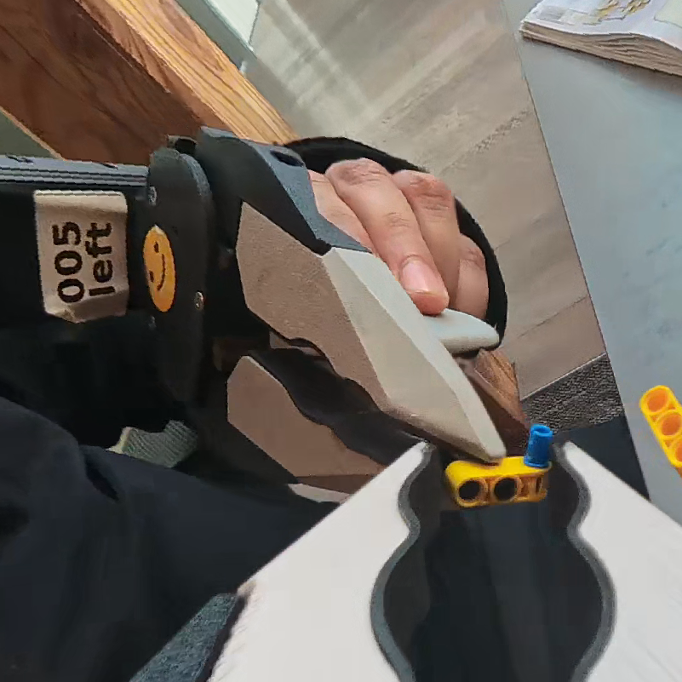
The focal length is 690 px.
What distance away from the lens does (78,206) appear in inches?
9.62

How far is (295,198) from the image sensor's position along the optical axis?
18.7 cm

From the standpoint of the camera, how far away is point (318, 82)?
3.426 m

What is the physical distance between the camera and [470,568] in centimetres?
32.6

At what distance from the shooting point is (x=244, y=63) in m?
4.555

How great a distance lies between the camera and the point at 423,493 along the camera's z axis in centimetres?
11.8

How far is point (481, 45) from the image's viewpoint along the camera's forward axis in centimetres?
242.1

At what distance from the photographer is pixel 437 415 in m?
0.148

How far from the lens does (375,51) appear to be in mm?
3148
